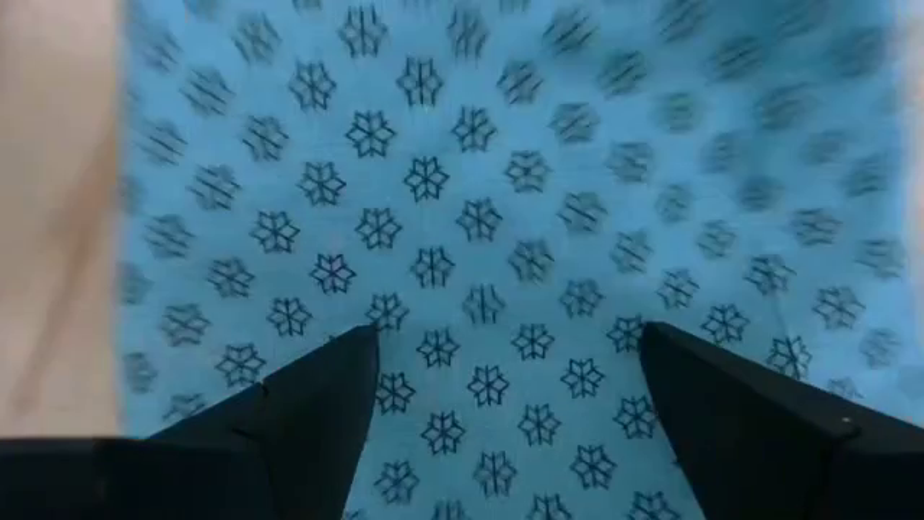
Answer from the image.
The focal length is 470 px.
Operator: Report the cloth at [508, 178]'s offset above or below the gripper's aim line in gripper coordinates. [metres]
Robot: up 0.036 meters
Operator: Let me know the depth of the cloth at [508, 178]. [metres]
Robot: around 0.109 meters
